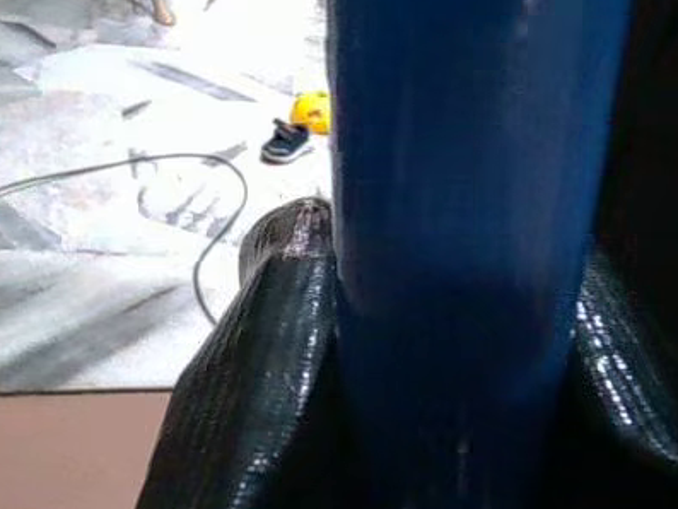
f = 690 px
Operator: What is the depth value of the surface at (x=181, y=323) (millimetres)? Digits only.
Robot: 1180
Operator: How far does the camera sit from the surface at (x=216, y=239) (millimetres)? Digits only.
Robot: 1361
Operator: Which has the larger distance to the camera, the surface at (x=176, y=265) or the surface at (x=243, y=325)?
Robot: surface at (x=176, y=265)
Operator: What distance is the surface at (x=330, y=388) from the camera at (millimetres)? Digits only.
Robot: 62
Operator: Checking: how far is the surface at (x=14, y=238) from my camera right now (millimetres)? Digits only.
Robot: 1261
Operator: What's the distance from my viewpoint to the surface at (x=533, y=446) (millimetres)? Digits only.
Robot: 63
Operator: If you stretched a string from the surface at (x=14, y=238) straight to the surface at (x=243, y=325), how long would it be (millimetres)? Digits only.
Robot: 1325
